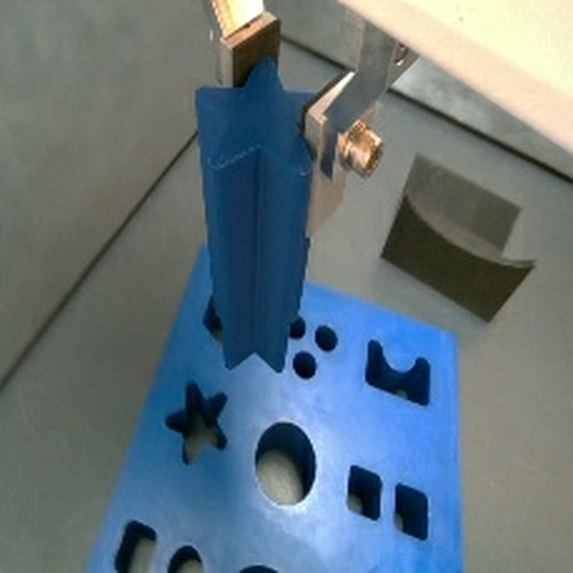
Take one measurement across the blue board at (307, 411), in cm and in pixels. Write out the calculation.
Actual size ≈ 23.6 cm
Edges: (143, 411), (456, 411)
Apparent size = 456 − 143 = 313 px
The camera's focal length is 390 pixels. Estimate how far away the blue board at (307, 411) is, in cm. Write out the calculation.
Distance from the camera = focal length × actual size ÷ apparent size = 390 × 23.6 ÷ 313 = 29.4 cm
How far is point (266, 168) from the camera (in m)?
0.116
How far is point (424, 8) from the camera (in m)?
0.063
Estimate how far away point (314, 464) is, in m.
0.279
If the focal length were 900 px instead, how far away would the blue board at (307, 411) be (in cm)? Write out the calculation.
Distance from the camera = focal length × actual size ÷ apparent size = 900 × 23.6 ÷ 313 = 67.9 cm
